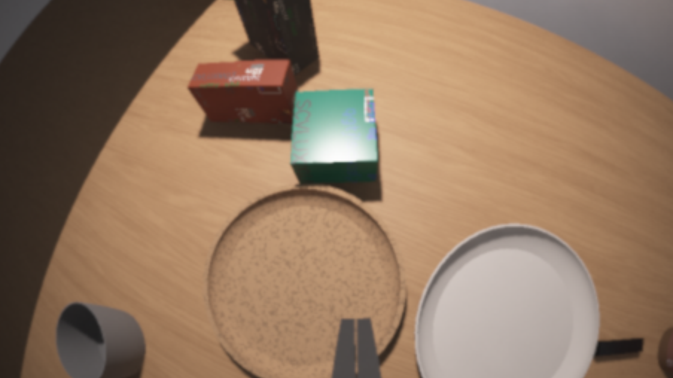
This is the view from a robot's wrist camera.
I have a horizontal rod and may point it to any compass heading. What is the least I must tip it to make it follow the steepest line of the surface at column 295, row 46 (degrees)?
90°
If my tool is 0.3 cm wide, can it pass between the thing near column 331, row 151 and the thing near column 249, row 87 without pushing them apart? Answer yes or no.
Yes
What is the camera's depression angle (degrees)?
68°
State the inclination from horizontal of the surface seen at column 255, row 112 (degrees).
90°
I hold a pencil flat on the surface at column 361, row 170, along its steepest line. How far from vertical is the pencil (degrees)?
0°
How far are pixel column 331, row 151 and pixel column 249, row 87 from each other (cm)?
9.3 cm
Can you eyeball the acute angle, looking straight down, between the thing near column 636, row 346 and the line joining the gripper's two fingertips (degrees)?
10°
